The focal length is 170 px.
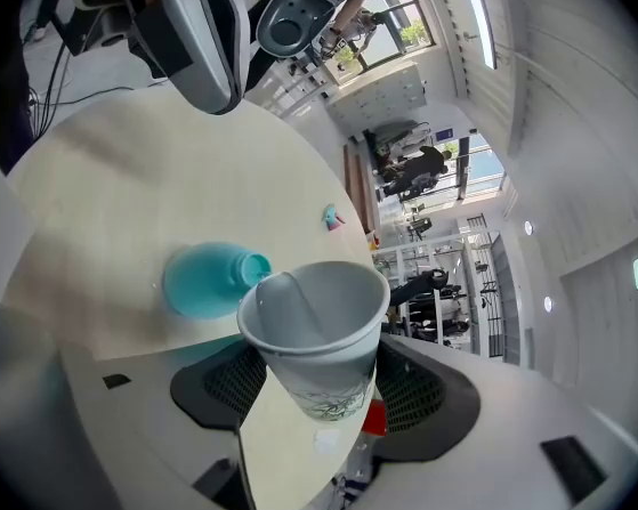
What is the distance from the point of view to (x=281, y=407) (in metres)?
0.24

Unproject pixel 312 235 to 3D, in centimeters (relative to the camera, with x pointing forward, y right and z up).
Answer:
(40.7, -1.6, 4.6)

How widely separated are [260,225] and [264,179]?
3.80 inches

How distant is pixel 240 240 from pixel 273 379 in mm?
233

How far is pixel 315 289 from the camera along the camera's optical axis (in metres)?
0.10

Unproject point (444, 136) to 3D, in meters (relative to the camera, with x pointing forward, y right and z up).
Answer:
(3.333, 3.256, 3.060)

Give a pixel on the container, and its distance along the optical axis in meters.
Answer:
(212,278), 0.127 meters

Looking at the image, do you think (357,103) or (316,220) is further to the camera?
(357,103)

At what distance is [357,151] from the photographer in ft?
12.17

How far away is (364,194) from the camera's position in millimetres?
2966

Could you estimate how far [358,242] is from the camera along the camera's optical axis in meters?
0.65

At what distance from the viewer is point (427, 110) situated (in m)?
2.81

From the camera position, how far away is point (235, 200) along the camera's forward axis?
0.828 ft

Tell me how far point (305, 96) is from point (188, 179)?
167.5cm

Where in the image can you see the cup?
(317, 328)

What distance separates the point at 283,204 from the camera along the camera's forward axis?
34.2 centimetres

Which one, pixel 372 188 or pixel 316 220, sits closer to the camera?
pixel 316 220

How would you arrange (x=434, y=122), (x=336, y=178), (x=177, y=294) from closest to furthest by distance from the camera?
(x=177, y=294) → (x=336, y=178) → (x=434, y=122)

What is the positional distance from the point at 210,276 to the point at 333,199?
473 mm
